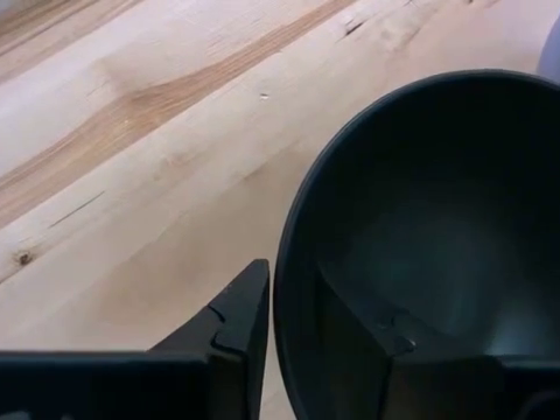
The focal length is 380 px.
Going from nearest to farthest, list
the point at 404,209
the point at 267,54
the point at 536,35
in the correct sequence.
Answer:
1. the point at 404,209
2. the point at 267,54
3. the point at 536,35

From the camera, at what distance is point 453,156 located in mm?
141

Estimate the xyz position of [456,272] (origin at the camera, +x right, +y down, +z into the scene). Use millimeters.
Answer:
(67, 24, 146)

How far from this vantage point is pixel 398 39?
0.681 feet

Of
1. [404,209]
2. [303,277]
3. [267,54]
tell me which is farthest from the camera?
[267,54]

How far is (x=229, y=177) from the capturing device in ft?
0.596

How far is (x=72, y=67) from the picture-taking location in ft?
0.570

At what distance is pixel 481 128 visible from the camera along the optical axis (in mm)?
137

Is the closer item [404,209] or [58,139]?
[404,209]

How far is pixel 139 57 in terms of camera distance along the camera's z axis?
7.10 inches

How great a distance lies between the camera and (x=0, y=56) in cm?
16.8

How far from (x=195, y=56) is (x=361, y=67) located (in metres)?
0.086

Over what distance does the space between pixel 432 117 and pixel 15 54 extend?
7.25 inches

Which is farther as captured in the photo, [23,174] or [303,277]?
[23,174]

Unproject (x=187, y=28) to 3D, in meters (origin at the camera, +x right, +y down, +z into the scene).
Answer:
(-0.046, -0.091, 0.186)

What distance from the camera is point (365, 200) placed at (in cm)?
13.5

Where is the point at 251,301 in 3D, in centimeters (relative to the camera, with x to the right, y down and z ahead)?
(-0.6, 1.9, 7.7)

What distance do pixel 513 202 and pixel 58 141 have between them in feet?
0.636

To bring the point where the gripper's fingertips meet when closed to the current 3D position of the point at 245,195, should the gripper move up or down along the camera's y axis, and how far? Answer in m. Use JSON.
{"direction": "up", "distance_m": 0.027}

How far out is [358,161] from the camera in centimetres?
12.9

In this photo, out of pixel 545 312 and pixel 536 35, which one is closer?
pixel 545 312

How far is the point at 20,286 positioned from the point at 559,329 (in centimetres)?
21.7

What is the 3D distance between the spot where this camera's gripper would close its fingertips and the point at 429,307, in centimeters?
6.2

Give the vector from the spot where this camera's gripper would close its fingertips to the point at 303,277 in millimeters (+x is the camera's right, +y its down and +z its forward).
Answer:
(2, 1, 7)

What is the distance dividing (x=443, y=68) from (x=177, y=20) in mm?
144

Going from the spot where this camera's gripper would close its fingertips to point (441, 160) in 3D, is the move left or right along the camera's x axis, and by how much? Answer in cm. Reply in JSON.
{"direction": "right", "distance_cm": 5.4}

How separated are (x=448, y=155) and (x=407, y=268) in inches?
1.73
